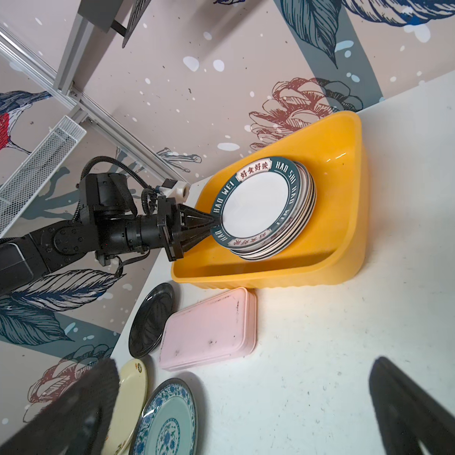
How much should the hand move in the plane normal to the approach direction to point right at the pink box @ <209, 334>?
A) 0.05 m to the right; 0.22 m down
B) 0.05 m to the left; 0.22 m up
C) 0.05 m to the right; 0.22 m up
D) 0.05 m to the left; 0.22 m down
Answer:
D
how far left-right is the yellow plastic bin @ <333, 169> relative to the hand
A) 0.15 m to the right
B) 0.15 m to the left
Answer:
A
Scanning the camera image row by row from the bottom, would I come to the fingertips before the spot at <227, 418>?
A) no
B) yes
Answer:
A
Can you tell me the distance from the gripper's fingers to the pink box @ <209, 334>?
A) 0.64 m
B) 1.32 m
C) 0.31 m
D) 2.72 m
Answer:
C
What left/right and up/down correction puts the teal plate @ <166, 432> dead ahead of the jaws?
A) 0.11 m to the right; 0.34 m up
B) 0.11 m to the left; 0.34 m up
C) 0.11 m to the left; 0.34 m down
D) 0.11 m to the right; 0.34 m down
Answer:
C
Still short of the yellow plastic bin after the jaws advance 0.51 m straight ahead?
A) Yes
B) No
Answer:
B
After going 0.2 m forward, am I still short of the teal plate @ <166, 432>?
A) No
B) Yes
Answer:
A
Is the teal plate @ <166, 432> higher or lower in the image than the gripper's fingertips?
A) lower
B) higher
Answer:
A
